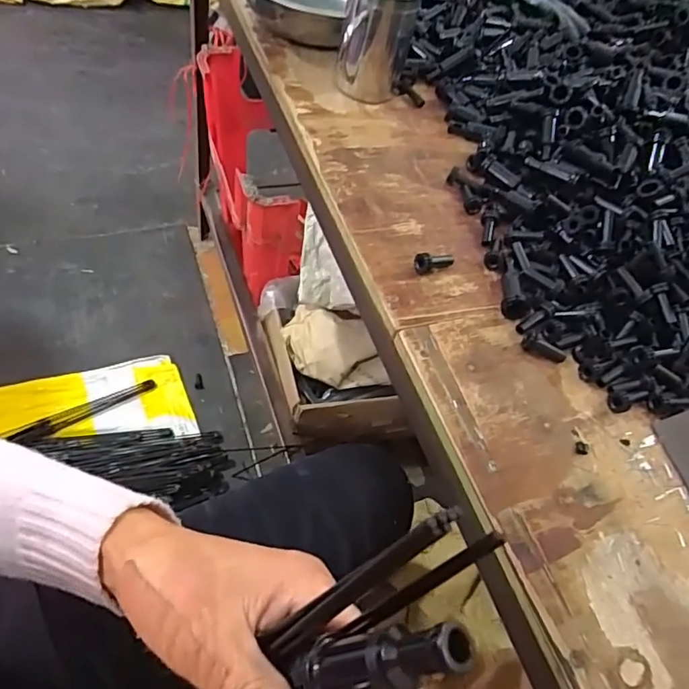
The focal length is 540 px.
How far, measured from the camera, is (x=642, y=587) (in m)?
0.367

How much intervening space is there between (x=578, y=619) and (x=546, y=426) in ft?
0.454

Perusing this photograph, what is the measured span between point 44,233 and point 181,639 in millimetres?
1372

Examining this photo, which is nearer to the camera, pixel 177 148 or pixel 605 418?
pixel 605 418

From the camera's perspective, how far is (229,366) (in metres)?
1.240

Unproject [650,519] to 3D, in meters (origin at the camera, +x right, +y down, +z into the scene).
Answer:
(0.226, 0.129, 0.396)

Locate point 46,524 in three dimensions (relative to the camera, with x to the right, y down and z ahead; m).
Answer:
(-0.140, 0.084, 0.252)

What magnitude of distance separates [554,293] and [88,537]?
0.415 meters

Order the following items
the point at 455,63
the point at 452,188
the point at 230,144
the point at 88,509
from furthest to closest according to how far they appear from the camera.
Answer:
the point at 230,144, the point at 455,63, the point at 452,188, the point at 88,509

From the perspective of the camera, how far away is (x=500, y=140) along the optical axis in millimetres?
619

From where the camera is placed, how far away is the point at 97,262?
1326 mm

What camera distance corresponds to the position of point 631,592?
36.3 cm

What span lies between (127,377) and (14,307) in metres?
0.330

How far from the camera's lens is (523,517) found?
37.9 cm

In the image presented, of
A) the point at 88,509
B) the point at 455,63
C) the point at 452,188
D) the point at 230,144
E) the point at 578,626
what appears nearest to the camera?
the point at 88,509

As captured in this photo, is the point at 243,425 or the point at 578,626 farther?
the point at 243,425

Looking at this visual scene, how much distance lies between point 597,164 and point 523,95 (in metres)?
0.135

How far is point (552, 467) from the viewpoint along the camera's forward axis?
1.329 feet

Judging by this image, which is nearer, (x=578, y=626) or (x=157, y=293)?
(x=578, y=626)

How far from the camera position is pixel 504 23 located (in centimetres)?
75.1

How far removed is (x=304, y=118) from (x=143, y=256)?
875 mm

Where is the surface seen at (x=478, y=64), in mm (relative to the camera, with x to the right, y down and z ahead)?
(167, -349, 671)

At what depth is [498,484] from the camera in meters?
0.390
